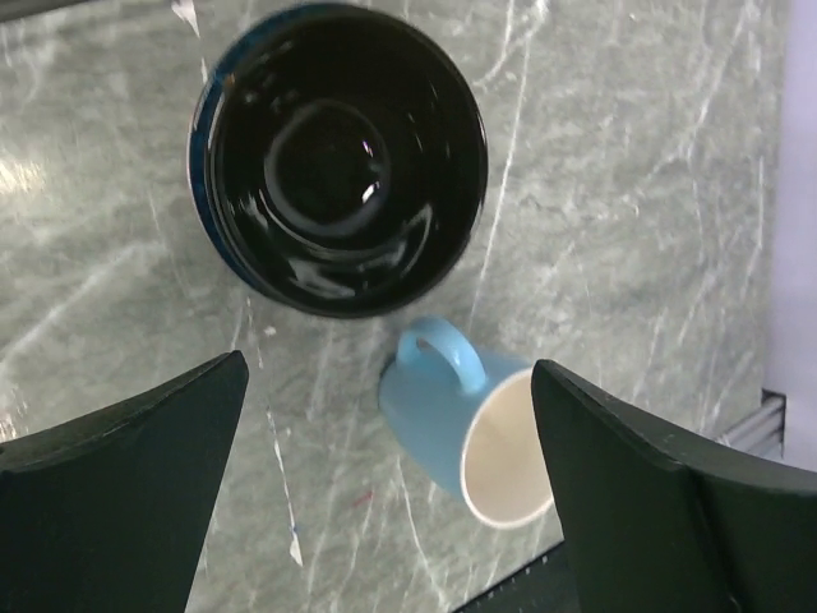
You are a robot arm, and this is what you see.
(1) What left-right shift would put the TCP in line with the light blue mug?
[A] 1.1 in to the right
[B] 1.1 in to the left
Solution: A
(2) From the wrist camera, does the dark bowl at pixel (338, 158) show up left or right of the gripper?
[A] right
[B] left
Solution: B
(3) Tell me how much farther the gripper must advance to line up with the light blue mug.
[A] 1.6 in
[B] 0.6 in
[C] 1.0 in
Solution: A
